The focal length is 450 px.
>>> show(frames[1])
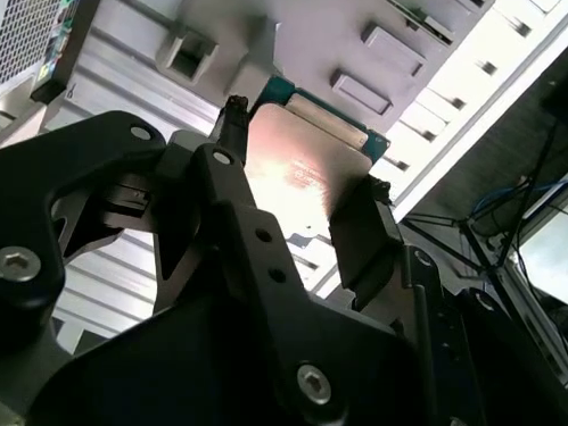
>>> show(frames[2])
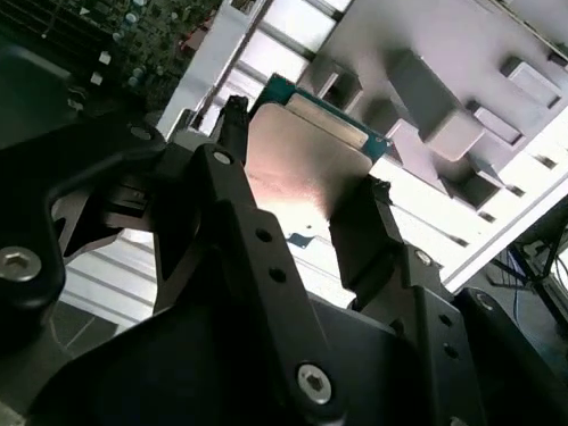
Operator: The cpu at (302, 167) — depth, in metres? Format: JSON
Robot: {"value_m": 0.146}
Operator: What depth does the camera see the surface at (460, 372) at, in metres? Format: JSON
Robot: {"value_m": 0.082}
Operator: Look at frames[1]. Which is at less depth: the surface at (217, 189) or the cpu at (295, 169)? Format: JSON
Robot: {"value": "surface at (217, 189)"}
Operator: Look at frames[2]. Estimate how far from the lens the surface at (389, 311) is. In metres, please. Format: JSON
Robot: {"value_m": 0.105}
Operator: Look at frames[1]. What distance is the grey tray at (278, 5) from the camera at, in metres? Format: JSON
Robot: {"value_m": 0.367}
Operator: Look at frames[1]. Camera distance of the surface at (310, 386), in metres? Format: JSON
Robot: {"value_m": 0.063}
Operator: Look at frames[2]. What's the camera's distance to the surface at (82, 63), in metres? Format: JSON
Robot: {"value_m": 0.363}
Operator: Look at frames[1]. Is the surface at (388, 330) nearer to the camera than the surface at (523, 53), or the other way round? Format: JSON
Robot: {"value": "surface at (388, 330)"}
